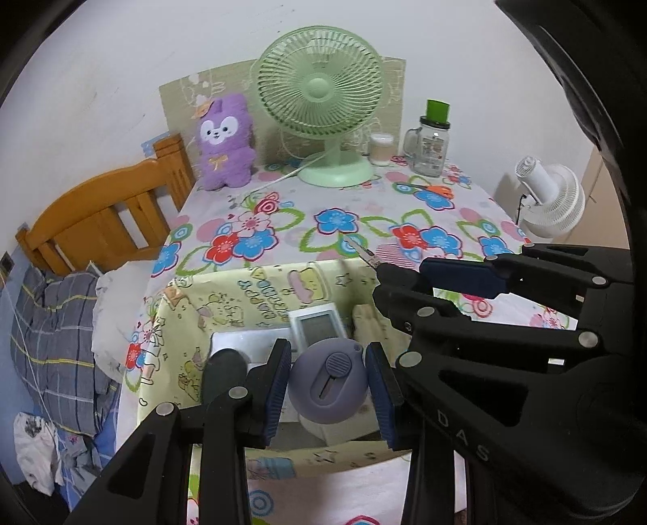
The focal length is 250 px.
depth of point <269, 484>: 7 inches
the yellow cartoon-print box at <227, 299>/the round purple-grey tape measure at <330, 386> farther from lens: the yellow cartoon-print box
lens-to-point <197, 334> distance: 9 inches
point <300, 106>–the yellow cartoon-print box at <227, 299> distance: 13 inches
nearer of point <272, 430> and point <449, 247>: point <272, 430>
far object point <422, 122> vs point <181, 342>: point <422, 122>
